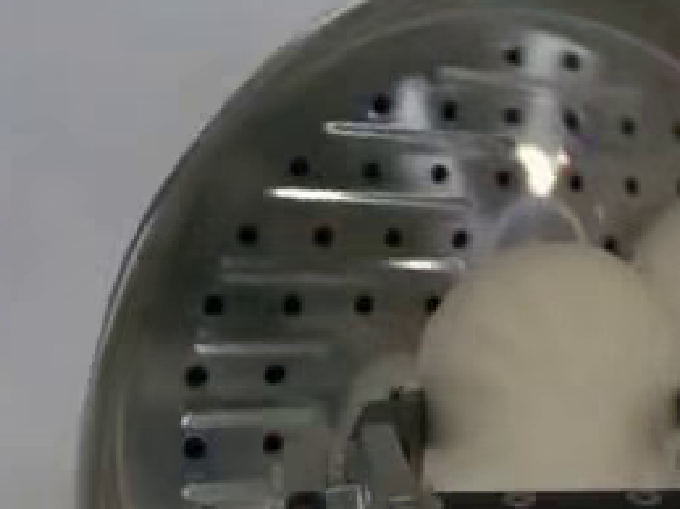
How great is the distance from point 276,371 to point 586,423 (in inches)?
4.49

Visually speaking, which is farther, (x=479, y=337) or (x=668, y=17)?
(x=668, y=17)

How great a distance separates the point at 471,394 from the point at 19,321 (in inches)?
10.37

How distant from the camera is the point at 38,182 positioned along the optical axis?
0.43 m

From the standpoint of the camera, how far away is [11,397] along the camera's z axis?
1.415 ft

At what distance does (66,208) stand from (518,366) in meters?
0.27

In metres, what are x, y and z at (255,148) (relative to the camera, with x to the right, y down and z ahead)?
(-0.026, -0.035, 0.294)

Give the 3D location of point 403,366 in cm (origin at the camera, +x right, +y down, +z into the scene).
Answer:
(2.3, 3.9, 30.6)

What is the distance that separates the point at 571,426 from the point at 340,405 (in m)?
0.10

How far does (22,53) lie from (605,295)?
30.8 cm

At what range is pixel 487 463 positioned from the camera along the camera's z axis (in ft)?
0.76

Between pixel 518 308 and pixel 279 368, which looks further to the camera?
pixel 279 368

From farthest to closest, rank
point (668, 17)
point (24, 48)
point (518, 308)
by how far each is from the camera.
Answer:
1. point (24, 48)
2. point (668, 17)
3. point (518, 308)

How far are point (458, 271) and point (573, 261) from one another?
7.5 cm

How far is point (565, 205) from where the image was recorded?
1.043ft

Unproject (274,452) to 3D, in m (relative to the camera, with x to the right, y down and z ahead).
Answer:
(-0.020, 0.066, 0.303)

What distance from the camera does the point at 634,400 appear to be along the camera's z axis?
0.746ft

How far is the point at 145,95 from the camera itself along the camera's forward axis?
437 millimetres

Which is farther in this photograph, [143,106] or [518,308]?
[143,106]

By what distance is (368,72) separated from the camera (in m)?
0.30

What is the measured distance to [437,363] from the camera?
9.54 inches

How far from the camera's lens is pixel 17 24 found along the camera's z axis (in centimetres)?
42.7

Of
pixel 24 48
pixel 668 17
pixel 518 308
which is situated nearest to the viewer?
pixel 518 308
